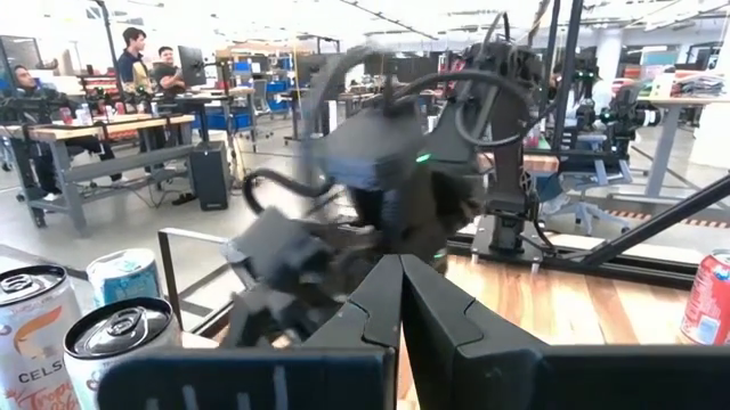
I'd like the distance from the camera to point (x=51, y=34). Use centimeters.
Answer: Approx. 405.3 centimeters.
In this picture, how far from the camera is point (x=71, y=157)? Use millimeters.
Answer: Approx. 3277 millimeters.
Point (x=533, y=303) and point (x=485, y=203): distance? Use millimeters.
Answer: Approx. 366 millimeters.
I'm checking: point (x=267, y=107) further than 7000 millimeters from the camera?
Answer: No.
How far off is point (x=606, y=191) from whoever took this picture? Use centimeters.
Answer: Approx. 364.1 centimeters.
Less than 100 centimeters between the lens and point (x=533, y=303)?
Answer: Yes.
